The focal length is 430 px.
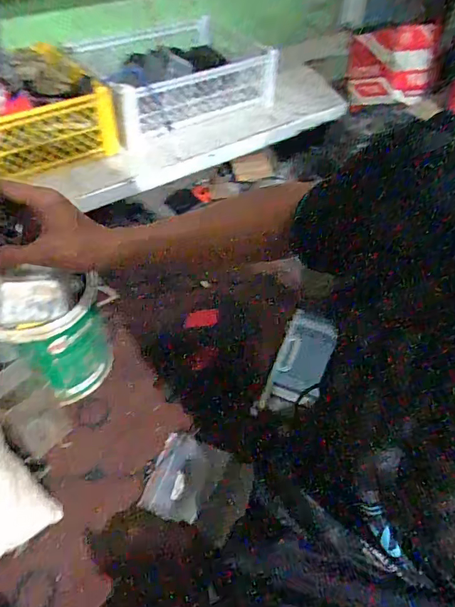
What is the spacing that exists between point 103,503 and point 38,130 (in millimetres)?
679

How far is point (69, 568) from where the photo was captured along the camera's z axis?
55.4 cm

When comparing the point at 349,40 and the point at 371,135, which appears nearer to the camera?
the point at 371,135

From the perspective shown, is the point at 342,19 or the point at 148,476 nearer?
the point at 148,476

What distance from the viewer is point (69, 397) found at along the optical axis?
27.30 inches

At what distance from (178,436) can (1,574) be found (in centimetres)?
28.0

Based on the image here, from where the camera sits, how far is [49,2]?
36.45 inches

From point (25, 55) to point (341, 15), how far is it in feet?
3.299

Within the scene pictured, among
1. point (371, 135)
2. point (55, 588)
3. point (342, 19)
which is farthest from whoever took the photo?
point (342, 19)

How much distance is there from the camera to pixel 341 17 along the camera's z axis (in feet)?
4.456

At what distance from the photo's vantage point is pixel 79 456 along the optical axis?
649mm

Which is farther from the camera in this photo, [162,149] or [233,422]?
[162,149]

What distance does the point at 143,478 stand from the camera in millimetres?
626

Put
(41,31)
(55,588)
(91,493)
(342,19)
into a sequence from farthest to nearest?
(342,19) > (41,31) > (91,493) > (55,588)

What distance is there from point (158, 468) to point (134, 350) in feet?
0.629

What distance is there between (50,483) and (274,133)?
35.22 inches

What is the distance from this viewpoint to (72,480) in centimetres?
61.8

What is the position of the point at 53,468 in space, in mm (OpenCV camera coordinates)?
(-253, 240, 624)

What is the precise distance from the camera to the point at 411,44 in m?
1.008

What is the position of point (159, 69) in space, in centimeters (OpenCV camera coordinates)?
(-15.5, -53.1, 97.6)

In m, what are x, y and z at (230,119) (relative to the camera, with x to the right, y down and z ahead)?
(0.007, -0.469, 1.094)

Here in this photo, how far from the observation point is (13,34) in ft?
3.381

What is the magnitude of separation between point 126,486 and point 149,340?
0.747 ft
